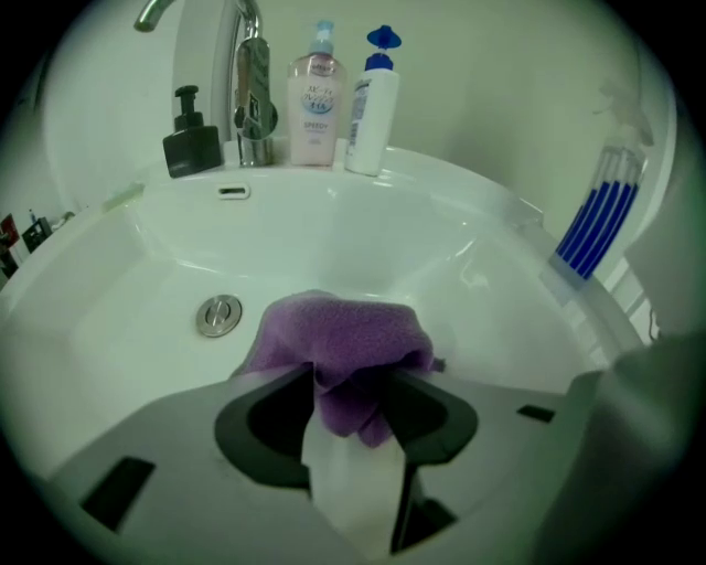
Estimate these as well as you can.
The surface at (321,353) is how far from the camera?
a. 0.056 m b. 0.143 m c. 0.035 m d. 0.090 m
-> d.
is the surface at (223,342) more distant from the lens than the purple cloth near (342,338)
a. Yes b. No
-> a.
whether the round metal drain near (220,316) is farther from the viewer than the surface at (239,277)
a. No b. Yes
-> a.
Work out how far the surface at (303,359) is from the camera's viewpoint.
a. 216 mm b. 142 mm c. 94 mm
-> c.
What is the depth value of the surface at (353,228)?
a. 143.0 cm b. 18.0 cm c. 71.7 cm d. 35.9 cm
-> b.
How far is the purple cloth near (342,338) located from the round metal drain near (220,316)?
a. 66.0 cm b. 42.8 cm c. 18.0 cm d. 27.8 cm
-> c.
